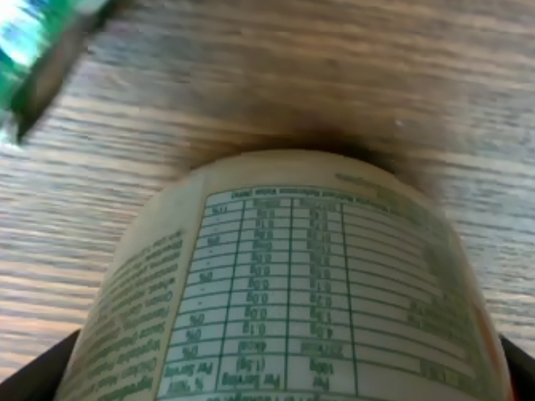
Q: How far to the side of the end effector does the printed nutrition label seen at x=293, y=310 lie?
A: right by 0.001m
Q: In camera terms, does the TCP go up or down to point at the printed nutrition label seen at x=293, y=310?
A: up
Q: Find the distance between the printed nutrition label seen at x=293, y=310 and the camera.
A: 0.063m
